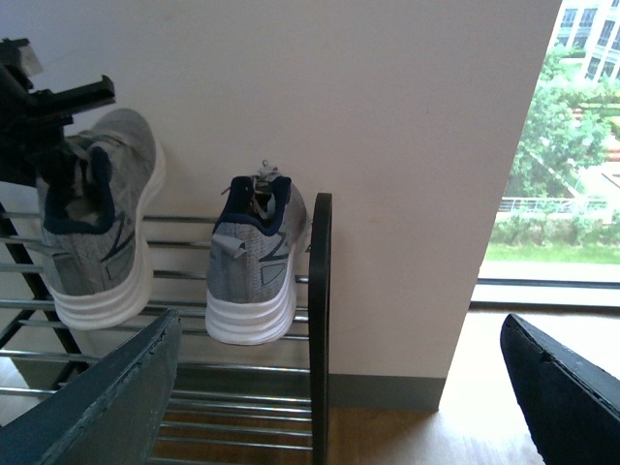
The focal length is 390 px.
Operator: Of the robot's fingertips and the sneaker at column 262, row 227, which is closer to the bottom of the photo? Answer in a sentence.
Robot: The robot's fingertips are nearer the bottom of the photo than the sneaker at column 262, row 227.
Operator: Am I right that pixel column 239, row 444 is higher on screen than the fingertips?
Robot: No.
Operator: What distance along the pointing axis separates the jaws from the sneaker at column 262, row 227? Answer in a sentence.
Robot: The axial distance from the jaws to the sneaker at column 262, row 227 is 20.2 centimetres.
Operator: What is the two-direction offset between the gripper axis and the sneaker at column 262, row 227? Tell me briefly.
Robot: It's 4.8 centimetres to the left and 8.2 centimetres down.
